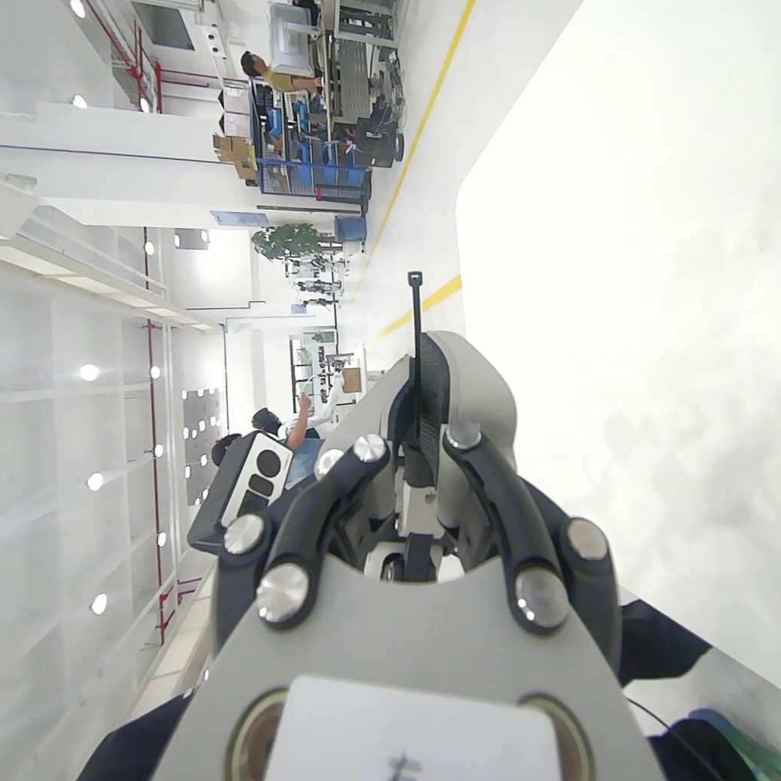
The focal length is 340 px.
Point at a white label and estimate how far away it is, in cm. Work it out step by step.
Position in the image: (340, 729)
Edge pixels: (279, 728), (552, 728)
Apparent size = 552 - 279 = 273 px
Real size ≈ 3.5 cm
Distance = focal length · real size / apparent size = 340 · 3.5 / 273 = 4.4 cm
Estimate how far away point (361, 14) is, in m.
3.225
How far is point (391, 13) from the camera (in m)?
3.167
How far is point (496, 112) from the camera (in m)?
1.738
